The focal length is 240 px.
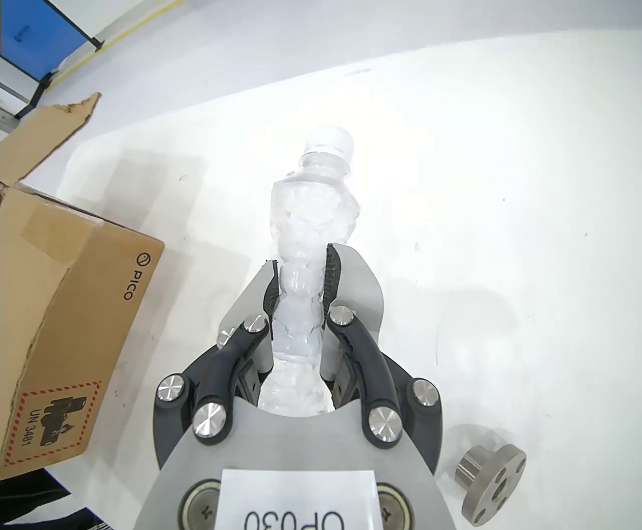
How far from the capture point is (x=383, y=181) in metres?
0.237

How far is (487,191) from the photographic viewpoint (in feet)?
0.653

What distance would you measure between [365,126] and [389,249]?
0.142m

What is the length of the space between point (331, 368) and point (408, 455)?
3.7 centimetres

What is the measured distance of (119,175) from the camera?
0.413m

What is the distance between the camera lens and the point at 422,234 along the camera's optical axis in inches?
8.38

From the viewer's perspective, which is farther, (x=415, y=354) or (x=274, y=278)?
(x=415, y=354)

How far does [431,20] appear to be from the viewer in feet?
3.171

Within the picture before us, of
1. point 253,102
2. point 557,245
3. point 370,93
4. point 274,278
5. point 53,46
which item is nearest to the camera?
point 274,278

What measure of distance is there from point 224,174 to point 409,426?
0.331m

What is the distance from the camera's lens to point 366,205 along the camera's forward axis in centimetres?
23.9

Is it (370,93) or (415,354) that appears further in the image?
(370,93)

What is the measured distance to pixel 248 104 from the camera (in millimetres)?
336

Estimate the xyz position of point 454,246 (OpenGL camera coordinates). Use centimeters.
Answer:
(12.7, 1.1, -20.0)

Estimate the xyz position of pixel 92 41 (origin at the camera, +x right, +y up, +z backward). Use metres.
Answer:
(-2.301, 2.397, -2.400)

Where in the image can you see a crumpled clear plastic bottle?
(313, 216)

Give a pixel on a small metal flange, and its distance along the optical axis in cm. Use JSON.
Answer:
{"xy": [490, 476], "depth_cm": 12.8}

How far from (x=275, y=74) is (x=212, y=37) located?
2.688 ft

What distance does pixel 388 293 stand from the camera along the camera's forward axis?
21.2 cm
